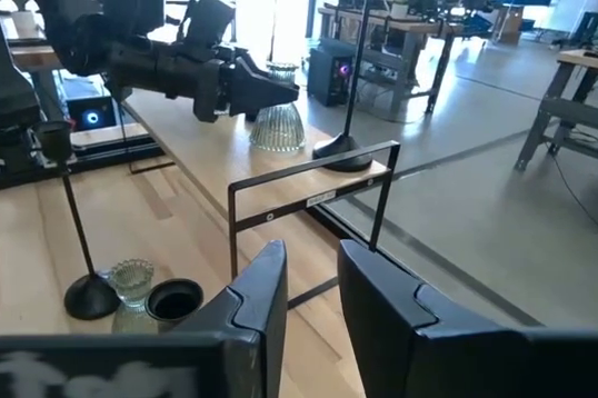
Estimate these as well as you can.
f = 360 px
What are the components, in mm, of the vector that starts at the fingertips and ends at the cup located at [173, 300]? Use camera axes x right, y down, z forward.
(-76, 42, 105)
